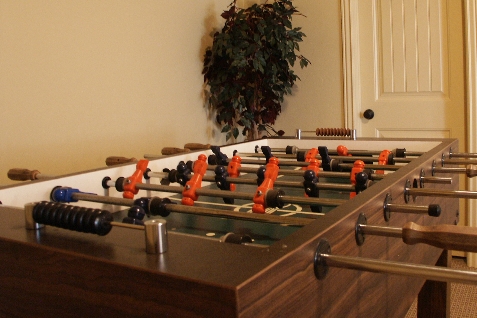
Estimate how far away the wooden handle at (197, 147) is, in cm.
204.1
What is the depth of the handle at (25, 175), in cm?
142.4
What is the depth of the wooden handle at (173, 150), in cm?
193.0
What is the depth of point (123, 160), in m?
1.617
